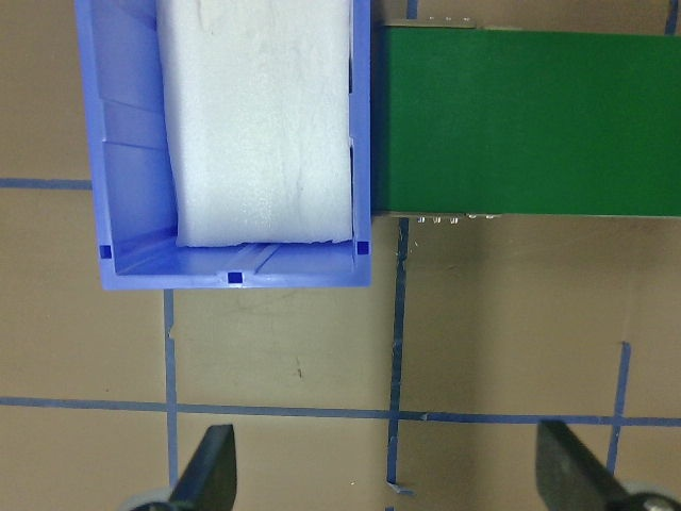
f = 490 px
nearer the camera, the surface at (166, 465) or the surface at (317, 124):
the surface at (317, 124)
distant one of the surface at (145, 164), the surface at (36, 121):
the surface at (36, 121)
far object the surface at (271, 276) vs the surface at (422, 415):
the surface at (422, 415)
the surface at (214, 179) depth from viewpoint:
46 centimeters
d(the surface at (422, 415), the surface at (36, 121)):
50 centimeters
